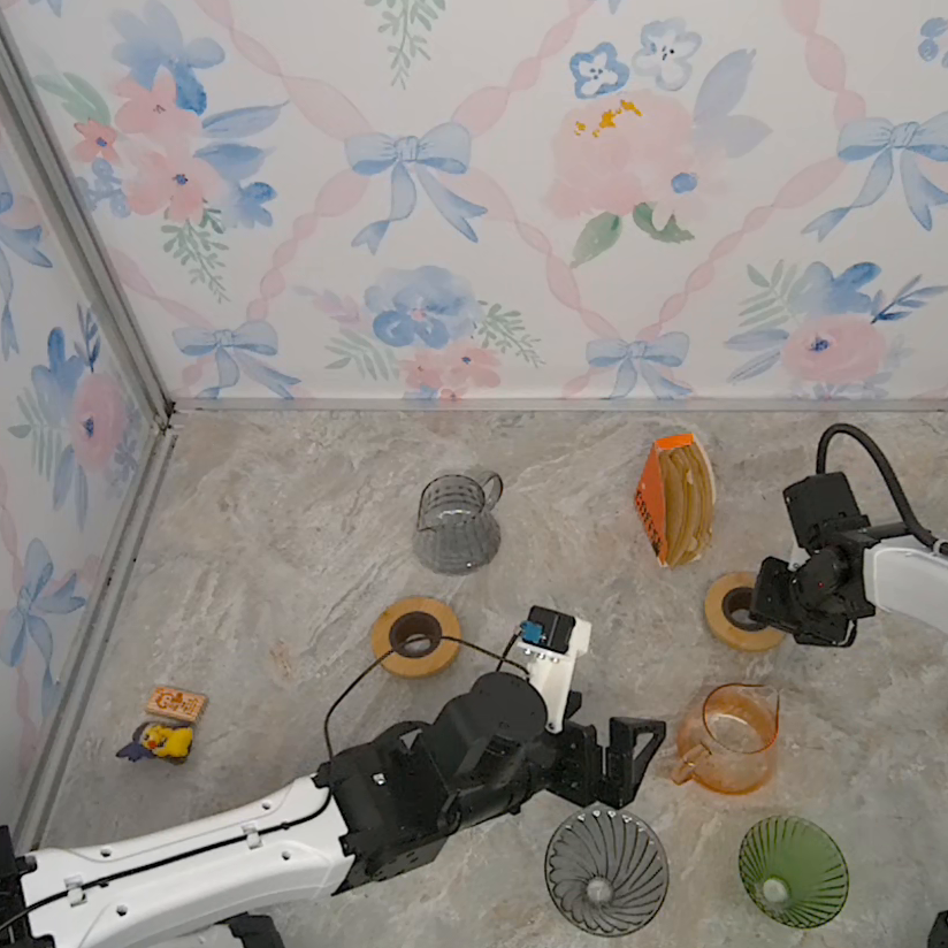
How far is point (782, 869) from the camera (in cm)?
83.9
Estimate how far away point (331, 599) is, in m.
1.036
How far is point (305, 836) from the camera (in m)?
0.533
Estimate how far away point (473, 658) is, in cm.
98.8
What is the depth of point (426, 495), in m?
1.029
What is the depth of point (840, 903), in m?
0.749
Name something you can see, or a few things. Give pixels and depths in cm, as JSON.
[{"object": "green glass dripper", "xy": [796, 873], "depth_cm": 82.5}, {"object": "orange coffee filter packet", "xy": [677, 489], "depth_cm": 104.8}, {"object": "clear grey glass pitcher", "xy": [456, 530], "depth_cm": 100.8}, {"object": "clear grey glass dripper", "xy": [605, 874], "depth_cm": 81.8}]
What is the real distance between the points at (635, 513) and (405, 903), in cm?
54.2
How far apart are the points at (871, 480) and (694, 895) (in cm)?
61.7
